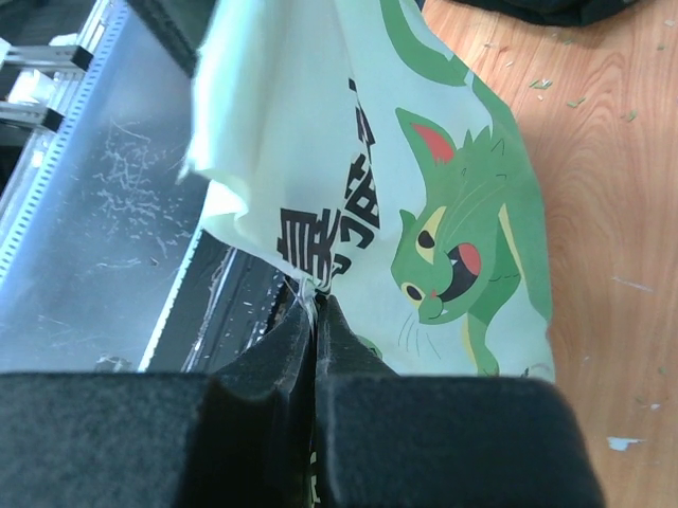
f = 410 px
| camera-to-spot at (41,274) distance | 54.7 centimeters |
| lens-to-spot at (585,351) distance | 25.5 centimeters |
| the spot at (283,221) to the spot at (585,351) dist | 24.1 centimeters |
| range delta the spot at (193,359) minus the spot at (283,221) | 29.5 centimeters |
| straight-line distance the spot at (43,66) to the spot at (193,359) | 64.0 centimeters |
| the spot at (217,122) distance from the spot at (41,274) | 61.1 centimeters |
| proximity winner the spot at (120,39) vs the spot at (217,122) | the spot at (217,122) |
